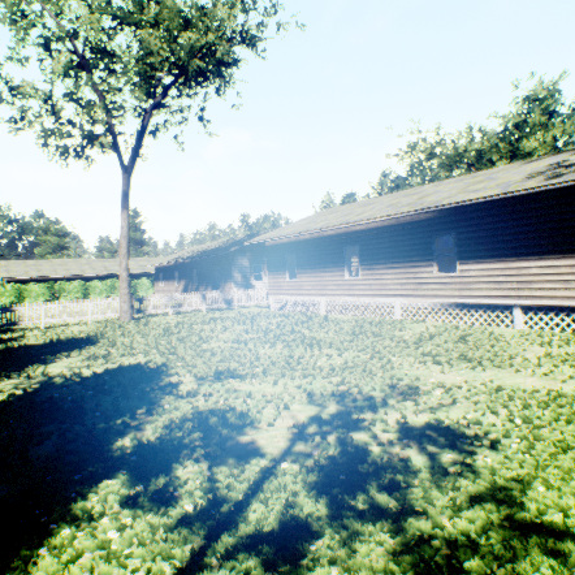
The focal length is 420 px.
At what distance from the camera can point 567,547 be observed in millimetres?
3386

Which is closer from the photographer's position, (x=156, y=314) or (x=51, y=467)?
(x=51, y=467)

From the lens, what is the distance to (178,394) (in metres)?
8.00

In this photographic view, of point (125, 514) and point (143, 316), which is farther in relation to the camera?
point (143, 316)

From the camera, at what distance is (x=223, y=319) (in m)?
22.3

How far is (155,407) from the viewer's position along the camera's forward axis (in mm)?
7185

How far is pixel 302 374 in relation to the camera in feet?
30.8

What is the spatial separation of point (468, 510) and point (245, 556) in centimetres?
201

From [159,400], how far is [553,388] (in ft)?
23.1

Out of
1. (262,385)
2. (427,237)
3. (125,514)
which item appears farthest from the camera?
(427,237)

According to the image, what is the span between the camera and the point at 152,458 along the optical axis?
16.9 ft

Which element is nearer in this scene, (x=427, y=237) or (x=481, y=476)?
(x=481, y=476)

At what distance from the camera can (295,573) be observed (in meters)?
3.14

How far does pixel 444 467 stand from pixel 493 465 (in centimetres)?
54

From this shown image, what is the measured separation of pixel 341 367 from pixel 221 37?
21986mm

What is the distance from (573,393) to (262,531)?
6.24 m

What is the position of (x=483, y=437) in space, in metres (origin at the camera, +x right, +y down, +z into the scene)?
(2.56, 1.97, 5.70)

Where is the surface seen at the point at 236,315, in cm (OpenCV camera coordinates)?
(-311, 165, 2475)

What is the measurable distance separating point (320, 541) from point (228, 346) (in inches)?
380

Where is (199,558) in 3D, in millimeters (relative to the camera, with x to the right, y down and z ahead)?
(-703, 2142, 3355)

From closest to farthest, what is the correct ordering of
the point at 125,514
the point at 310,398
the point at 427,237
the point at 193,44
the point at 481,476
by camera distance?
the point at 125,514
the point at 481,476
the point at 310,398
the point at 427,237
the point at 193,44

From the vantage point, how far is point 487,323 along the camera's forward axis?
49.7ft

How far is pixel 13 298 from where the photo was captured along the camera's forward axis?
1695 inches
